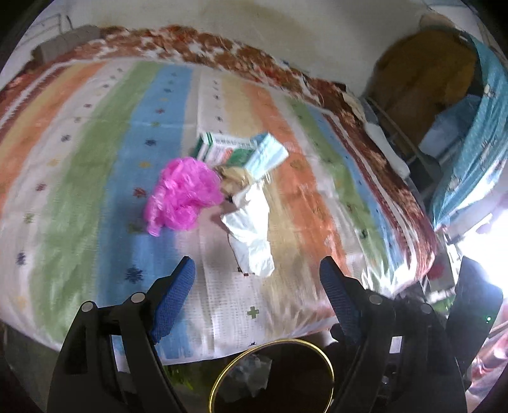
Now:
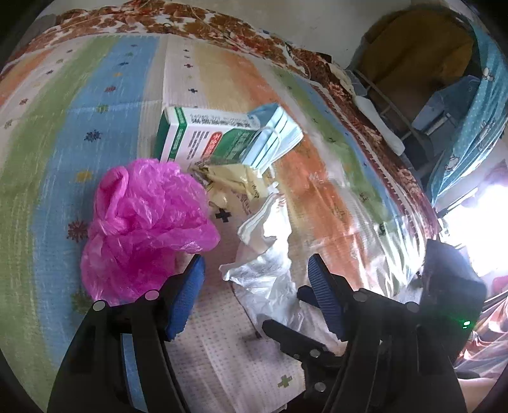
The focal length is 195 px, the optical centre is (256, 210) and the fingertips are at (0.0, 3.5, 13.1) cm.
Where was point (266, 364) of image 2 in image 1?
[241, 292]
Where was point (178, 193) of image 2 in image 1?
[205, 177]
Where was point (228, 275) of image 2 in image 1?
[225, 220]
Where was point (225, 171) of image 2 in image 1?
[232, 171]
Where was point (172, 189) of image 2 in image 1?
[202, 176]
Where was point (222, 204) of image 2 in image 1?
[229, 191]
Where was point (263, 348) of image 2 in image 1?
[241, 279]
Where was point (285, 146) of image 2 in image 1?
[274, 161]
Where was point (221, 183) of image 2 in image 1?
[230, 178]
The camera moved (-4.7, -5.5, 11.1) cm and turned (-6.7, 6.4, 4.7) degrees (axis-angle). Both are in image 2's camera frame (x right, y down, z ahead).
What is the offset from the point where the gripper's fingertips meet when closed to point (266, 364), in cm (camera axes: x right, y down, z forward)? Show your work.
Match in image 1: (241, 292)
Lens distortion: too large to triangulate
Depth by eye ~ 13.1 cm
Right of the camera ~ 0.9 cm
Down from the camera ~ 13.5 cm
From the fingertips = (right, down, depth) - fingertips = (0.9, 13.5, 13.1) - (0.0, 3.5, 13.1) = (0.9, 10.0, 0.0) cm
Between the fingers? no
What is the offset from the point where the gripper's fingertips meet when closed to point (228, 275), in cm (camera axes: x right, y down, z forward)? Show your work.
Match in image 1: (225, 220)
Lens distortion: small
Without the rotation = (225, 220) rotated by (6.7, -6.4, -4.7) degrees = (202, 201)
Parallax in y = 201 - 275 = -74 px
Pixels from centre = 201 - 210 = -9 px
Depth = (focal length * move down - pixels from centre * move ahead) / parallax = (195 * (-5.5) - (-9) * 11.1) / (-74) = (-1072.5 - (-99.9)) / (-74) = -972.6 / (-74) = 13.1 cm
Right of the camera ~ -2.0 cm
Down from the camera ~ 4.6 cm
From the fingertips = (right, down, depth) - fingertips = (-2.0, 4.6, 13.1) - (0.0, 3.5, 13.1) = (-2.0, 1.1, 0.0) cm
Between the fingers? maybe
